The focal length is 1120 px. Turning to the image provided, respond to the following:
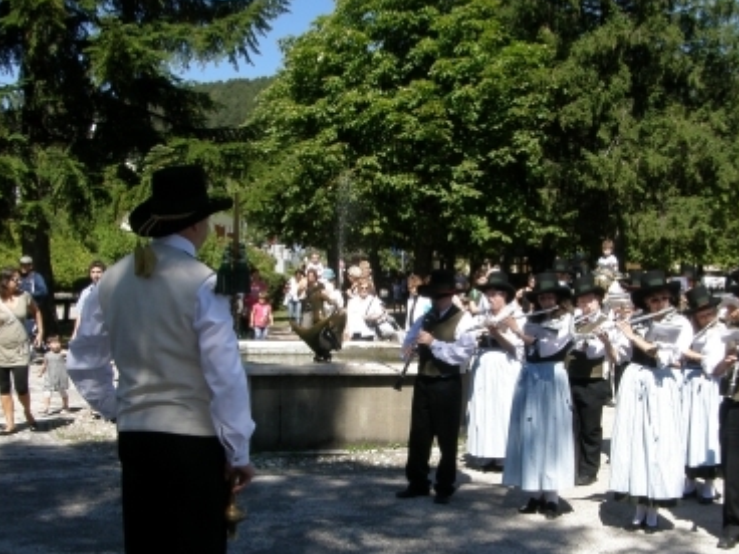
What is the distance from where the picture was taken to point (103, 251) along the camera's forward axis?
2935cm

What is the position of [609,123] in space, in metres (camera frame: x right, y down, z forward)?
(7.37, -4.72, 34.33)

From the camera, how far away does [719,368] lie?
757 centimetres

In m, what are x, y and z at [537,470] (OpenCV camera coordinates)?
(1.24, 1.44, 8.18)

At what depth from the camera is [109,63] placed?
980 inches

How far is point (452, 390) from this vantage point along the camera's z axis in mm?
8869

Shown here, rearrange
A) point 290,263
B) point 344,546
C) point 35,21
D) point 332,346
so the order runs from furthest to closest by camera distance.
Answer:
point 290,263, point 35,21, point 332,346, point 344,546

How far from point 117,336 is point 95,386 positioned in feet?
1.23

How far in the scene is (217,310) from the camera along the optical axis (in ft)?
14.0

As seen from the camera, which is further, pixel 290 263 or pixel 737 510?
pixel 290 263

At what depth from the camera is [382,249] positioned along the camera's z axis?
4016 cm

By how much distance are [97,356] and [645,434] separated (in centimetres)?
444

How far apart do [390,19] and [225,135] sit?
34.0 feet

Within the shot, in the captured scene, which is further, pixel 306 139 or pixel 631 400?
pixel 306 139

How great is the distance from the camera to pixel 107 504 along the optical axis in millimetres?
8637

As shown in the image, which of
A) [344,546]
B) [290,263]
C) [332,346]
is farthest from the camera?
[290,263]

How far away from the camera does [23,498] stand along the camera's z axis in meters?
8.89

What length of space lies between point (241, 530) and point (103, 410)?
130 inches

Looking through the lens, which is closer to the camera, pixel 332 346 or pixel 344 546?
pixel 344 546

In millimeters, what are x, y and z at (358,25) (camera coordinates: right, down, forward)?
(-340, -8313, 37647)

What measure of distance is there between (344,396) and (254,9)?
1714 cm

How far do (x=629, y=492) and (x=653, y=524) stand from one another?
391mm

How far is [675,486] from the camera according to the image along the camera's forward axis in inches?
303
